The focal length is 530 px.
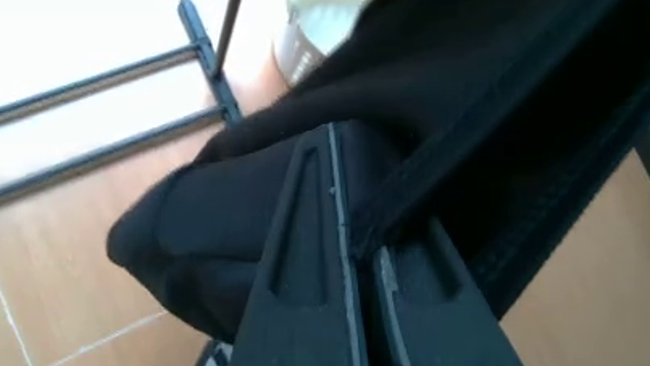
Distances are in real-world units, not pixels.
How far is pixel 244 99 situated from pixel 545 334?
0.956 m

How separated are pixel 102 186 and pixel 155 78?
274mm

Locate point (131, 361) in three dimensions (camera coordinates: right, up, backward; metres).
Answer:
(-0.409, -0.376, -1.094)

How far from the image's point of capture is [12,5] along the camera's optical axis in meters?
1.129

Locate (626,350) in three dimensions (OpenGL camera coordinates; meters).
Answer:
(0.793, -0.442, -1.422)

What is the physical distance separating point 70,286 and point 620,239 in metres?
1.386

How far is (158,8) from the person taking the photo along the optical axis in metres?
1.220

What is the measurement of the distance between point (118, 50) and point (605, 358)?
4.728 ft

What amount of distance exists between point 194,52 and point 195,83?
74mm

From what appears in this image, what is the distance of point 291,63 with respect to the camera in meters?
1.155

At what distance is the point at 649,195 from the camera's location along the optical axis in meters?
1.504

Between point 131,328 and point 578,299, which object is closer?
point 131,328

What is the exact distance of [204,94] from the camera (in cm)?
121.5

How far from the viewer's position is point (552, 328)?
1363 millimetres

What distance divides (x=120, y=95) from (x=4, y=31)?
0.936 feet

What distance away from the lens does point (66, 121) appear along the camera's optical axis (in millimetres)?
1121

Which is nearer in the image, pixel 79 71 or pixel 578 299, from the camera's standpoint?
pixel 79 71

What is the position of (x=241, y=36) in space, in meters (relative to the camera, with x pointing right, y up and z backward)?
(-0.209, 0.361, -1.271)

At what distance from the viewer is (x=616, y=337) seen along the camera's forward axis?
1.418 metres

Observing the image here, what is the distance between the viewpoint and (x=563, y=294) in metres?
1.385

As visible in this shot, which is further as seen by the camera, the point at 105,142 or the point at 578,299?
the point at 578,299
